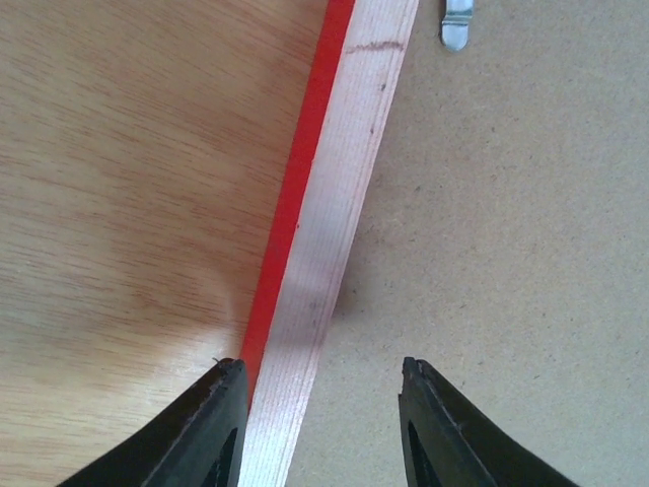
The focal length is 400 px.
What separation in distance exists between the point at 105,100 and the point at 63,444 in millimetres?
89

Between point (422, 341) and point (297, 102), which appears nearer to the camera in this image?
point (297, 102)

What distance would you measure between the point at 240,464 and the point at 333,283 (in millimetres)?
50

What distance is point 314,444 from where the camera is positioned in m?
0.13

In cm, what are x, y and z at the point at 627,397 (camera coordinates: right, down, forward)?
(14.5, 7.4, 18.7)

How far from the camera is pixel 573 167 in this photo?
0.469 ft

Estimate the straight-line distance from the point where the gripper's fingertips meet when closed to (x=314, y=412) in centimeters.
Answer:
3.9

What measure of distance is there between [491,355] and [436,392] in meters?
0.09

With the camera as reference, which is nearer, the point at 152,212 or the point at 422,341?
the point at 152,212

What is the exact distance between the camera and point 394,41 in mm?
94

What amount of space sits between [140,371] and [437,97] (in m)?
0.12

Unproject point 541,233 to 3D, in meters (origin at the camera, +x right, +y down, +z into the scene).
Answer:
(0.081, -0.002, 0.145)

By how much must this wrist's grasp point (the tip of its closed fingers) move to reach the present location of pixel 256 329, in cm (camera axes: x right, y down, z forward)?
(-1.8, -1.0, 1.3)

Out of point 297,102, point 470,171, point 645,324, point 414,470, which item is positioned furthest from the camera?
point 645,324

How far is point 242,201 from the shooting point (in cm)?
10.7

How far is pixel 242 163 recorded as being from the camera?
0.10 m

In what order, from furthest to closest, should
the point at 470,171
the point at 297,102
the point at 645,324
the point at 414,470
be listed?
the point at 645,324 > the point at 470,171 > the point at 297,102 > the point at 414,470

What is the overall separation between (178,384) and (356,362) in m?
0.05

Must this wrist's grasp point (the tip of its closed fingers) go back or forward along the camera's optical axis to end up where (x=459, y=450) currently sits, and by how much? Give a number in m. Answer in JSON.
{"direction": "back", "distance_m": 0.034}

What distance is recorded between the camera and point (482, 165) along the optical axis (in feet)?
0.42

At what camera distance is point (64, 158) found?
0.295ft

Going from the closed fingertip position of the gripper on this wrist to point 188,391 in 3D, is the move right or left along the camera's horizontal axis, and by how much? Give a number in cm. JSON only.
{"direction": "left", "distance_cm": 2.6}

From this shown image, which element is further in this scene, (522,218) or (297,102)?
(522,218)

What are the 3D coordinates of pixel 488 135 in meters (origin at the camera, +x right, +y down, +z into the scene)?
(0.053, -0.034, 0.126)

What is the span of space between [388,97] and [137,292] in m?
0.08

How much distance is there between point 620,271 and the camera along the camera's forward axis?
166 mm

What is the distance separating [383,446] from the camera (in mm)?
141
